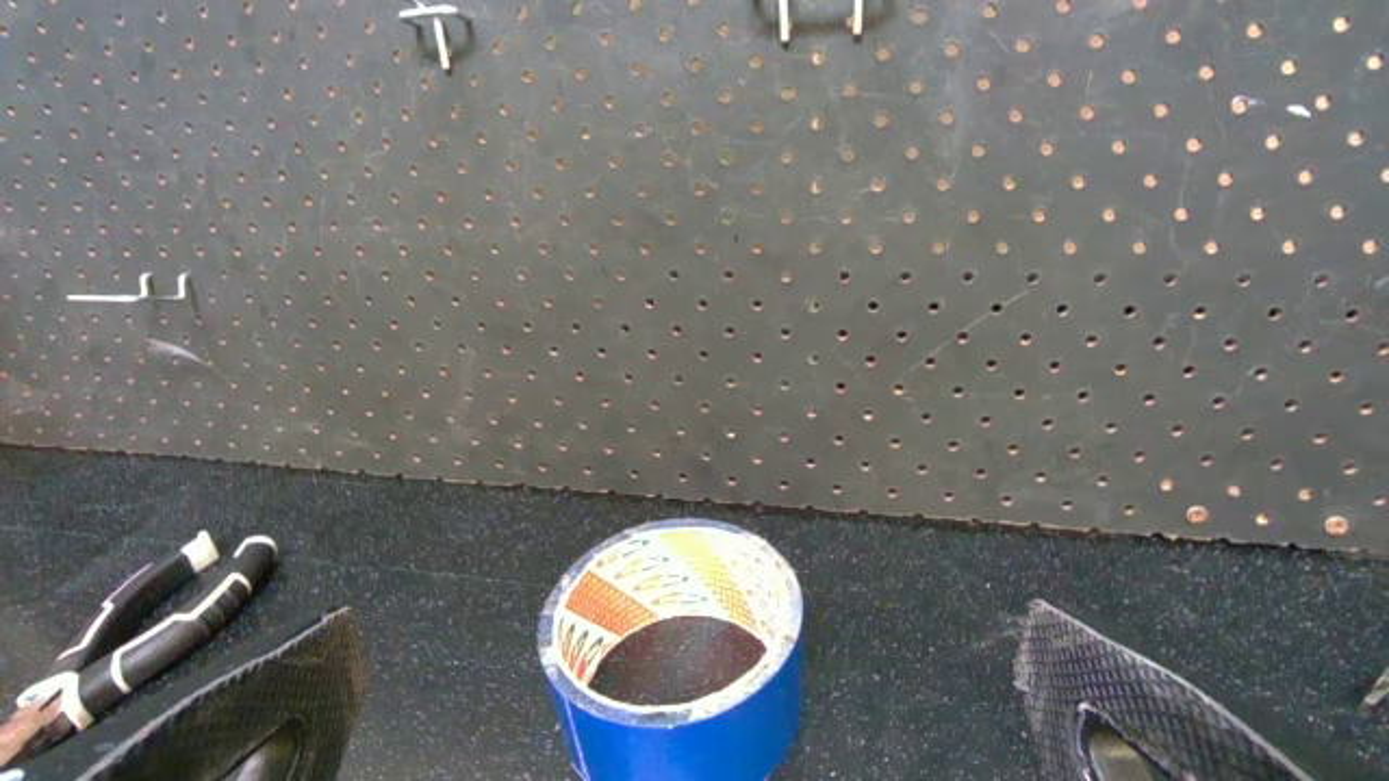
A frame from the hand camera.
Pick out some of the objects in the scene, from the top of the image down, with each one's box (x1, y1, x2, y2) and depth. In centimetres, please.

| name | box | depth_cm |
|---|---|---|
| black pegboard | [0, 0, 1389, 553] | 27.9 |
| blue tape roll | [538, 518, 803, 781] | 27.5 |
| black-handled pliers | [0, 532, 278, 768] | 28.6 |

